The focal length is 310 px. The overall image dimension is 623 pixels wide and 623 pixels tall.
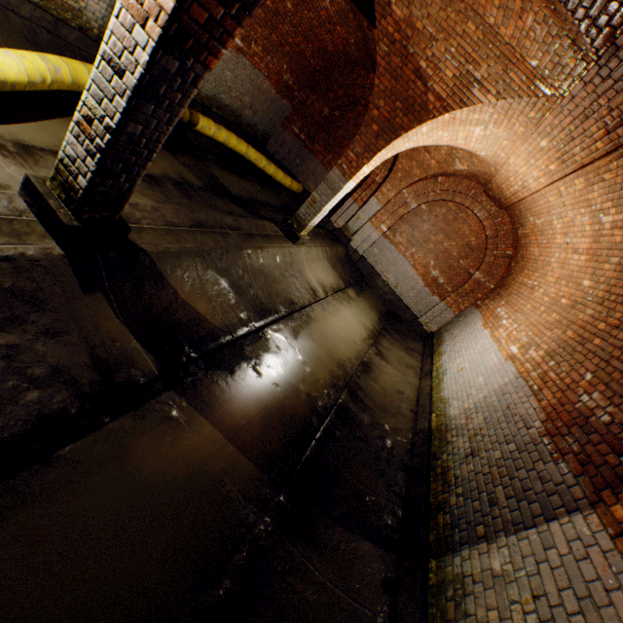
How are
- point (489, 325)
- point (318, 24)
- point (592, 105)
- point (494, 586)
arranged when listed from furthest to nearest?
point (318, 24)
point (489, 325)
point (592, 105)
point (494, 586)

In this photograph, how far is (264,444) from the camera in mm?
3545

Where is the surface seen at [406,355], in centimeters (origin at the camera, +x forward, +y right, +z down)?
(859, 262, 122)

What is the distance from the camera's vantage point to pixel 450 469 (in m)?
4.08

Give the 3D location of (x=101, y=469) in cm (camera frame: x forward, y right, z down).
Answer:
(232, -157, 118)

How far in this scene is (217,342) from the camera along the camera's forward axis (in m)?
3.89

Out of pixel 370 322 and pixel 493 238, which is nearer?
pixel 370 322

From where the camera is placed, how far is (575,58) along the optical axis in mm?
3170

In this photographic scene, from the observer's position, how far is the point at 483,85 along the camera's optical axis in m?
4.53

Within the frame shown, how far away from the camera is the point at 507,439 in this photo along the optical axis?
148 inches

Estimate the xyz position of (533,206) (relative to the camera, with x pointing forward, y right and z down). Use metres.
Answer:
(7.11, 5.08, -2.39)

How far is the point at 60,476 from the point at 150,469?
0.60 metres

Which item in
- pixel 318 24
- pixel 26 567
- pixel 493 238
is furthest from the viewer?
pixel 493 238

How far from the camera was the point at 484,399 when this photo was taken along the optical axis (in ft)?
16.1

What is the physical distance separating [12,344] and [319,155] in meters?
12.0

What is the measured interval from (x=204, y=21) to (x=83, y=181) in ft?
5.11

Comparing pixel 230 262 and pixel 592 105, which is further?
pixel 230 262

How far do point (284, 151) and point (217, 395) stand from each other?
441 inches

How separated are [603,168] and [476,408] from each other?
3687 mm

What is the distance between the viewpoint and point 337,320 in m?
7.48

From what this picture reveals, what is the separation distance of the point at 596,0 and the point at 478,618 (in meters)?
4.89

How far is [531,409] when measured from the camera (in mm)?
3900

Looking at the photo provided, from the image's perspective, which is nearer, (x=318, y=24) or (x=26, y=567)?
(x=26, y=567)
